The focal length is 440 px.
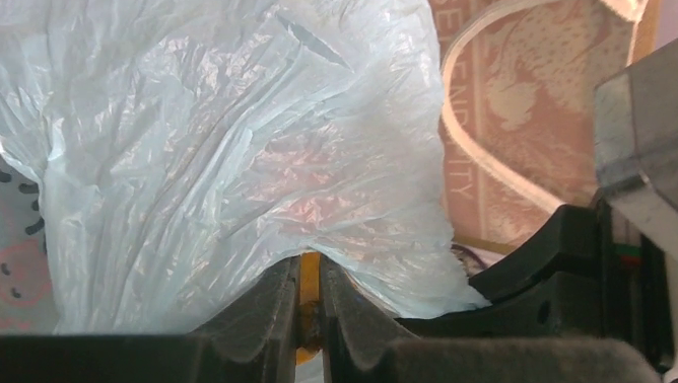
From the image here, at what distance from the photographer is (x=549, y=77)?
339 millimetres

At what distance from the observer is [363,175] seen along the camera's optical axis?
0.17 meters

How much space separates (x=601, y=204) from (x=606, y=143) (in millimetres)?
58

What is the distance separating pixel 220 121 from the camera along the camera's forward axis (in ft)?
0.56

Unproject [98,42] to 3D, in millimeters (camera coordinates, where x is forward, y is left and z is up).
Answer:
(171, 96, 60)

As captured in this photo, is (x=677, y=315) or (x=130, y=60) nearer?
(x=677, y=315)

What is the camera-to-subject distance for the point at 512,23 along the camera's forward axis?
0.33 metres

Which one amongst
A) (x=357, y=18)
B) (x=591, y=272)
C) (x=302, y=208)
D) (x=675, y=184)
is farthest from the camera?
(x=357, y=18)

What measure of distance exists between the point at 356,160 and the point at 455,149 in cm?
27.7

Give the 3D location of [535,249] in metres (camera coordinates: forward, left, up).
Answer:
(0.155, -0.068, -0.020)

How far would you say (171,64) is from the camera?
0.566ft

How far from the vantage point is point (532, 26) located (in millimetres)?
326

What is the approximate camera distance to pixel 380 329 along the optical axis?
8.1 cm

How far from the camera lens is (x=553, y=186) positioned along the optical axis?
392mm

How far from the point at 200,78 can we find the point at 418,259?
0.366 ft

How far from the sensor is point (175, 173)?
0.534 ft

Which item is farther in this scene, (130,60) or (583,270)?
(130,60)

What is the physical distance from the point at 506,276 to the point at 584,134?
0.24m

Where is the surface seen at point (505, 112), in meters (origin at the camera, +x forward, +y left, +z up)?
(0.377, -0.139, 0.065)

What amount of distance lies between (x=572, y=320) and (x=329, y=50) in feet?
0.43

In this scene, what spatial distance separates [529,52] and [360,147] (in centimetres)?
22.1

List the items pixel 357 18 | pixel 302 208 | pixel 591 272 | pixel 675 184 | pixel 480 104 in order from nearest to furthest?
pixel 675 184
pixel 591 272
pixel 302 208
pixel 357 18
pixel 480 104

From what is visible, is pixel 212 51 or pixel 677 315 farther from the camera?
pixel 212 51
